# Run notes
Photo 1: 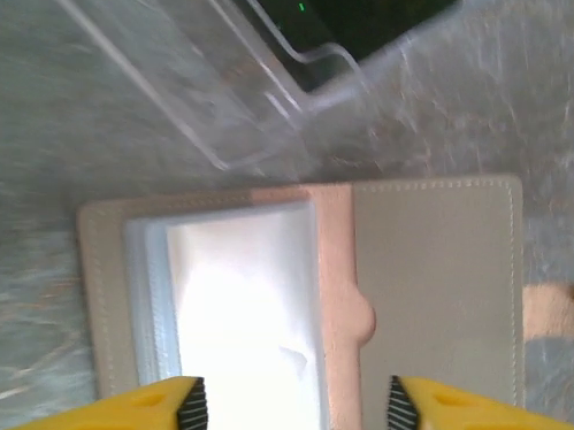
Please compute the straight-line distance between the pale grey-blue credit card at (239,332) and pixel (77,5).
About 4.5 inches.
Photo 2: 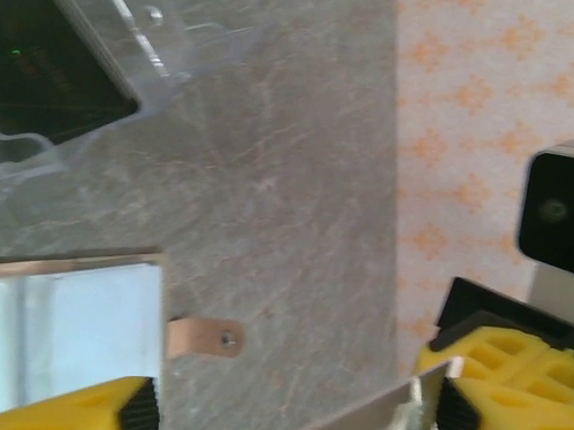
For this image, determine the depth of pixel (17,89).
About 5.3 inches.
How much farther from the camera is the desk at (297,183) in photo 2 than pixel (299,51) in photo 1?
10.3 inches.
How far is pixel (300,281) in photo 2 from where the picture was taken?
About 15.9 inches.
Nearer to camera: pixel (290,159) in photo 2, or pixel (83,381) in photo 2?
Pixel (83,381) in photo 2.
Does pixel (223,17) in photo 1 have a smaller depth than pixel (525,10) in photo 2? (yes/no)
Yes.
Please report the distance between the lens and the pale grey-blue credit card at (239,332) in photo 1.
About 6.1 inches.
